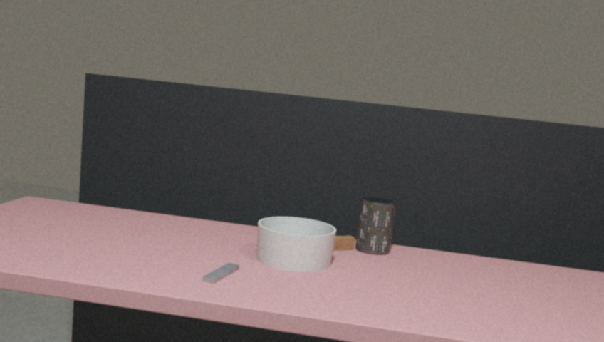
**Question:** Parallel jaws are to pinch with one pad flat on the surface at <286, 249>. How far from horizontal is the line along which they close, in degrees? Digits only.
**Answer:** 2

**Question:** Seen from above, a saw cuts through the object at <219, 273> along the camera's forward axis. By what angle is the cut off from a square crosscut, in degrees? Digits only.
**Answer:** 70

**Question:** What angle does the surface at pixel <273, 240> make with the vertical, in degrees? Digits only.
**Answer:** 2

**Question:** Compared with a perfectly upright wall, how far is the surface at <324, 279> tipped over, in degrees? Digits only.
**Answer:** 90

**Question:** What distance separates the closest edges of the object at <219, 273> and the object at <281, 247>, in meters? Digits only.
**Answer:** 0.060

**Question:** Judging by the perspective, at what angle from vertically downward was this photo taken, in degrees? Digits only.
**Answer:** 82

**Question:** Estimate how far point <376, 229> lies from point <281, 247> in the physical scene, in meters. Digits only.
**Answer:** 0.251

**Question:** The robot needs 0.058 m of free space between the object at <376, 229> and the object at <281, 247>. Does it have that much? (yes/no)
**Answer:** Yes.

